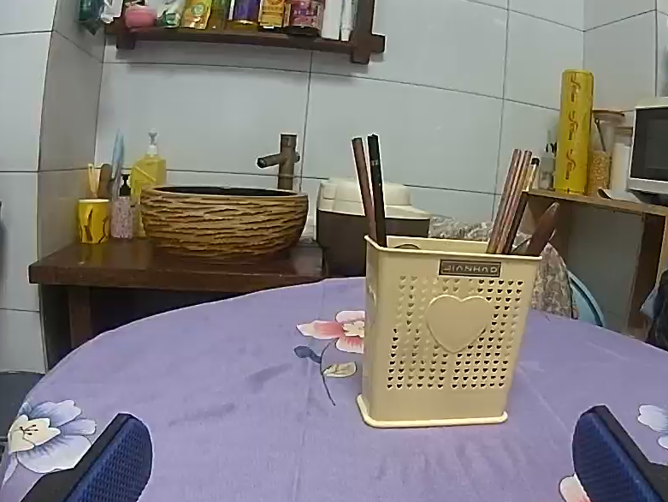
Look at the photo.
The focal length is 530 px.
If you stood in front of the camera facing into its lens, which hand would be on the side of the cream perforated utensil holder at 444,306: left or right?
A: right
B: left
B
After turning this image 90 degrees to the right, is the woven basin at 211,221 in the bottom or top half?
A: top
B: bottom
A
